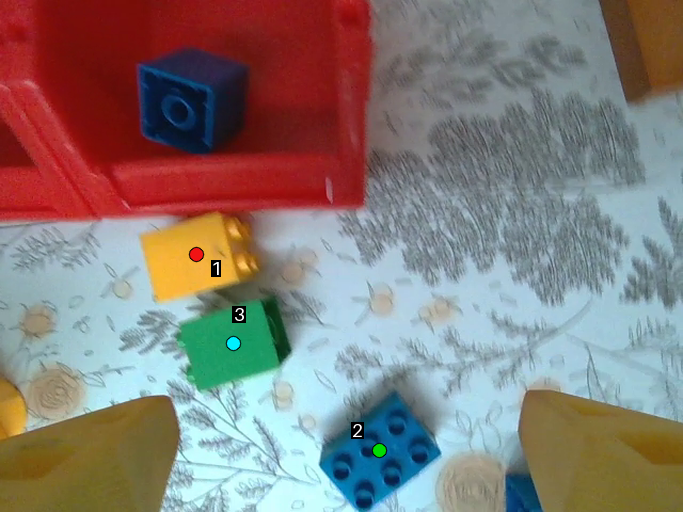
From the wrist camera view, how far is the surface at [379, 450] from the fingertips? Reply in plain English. The Euclidean distance from the gripper fingertips to the surface at [379, 450] is 11.1 cm.
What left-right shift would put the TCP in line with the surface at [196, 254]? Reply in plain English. The side-to-side move that centers the gripper on the surface at [196, 254] is 6.5 cm left.
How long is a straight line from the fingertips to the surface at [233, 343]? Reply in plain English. From the end effector fingertips to the surface at [233, 343] it is 10.1 cm.
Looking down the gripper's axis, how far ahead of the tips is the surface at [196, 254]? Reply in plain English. Along the gripper's pointing direction, the surface at [196, 254] lies ahead of the fingertips by 9.7 cm.
